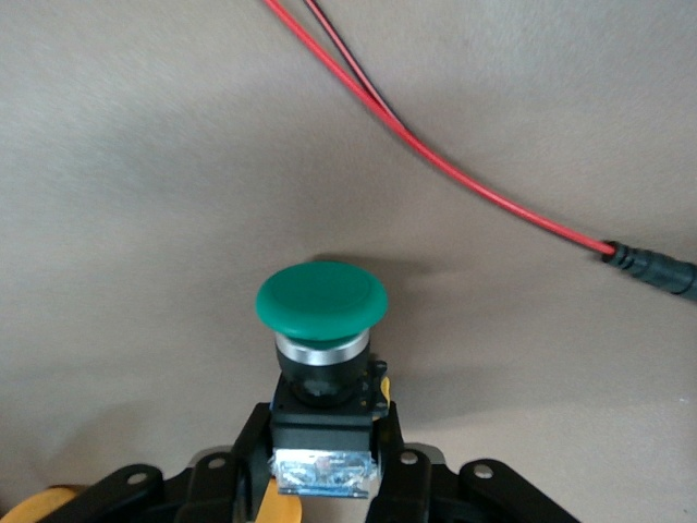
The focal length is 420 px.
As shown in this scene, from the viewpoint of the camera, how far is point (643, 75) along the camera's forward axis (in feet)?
0.359

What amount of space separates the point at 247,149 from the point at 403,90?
5.0cm

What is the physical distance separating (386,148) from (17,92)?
117 mm

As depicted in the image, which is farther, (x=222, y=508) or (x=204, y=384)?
(x=204, y=384)

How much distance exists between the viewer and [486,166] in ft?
0.407

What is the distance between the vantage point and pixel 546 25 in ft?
0.353

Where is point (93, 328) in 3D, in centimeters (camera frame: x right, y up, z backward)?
(-10.5, -2.5, -16.9)

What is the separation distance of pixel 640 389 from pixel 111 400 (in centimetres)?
21.3

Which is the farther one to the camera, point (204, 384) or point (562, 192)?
point (204, 384)

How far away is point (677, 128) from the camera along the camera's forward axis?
11.3 cm

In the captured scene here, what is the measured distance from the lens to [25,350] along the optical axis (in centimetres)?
17.9

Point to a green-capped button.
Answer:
[321, 300]

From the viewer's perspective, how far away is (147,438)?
193mm

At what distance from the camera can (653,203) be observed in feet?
0.402

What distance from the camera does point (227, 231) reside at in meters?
0.144

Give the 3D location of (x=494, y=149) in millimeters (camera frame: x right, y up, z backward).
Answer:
(41, 34, -122)

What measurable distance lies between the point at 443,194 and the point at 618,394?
100 mm

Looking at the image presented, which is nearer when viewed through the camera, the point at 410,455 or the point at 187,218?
the point at 410,455
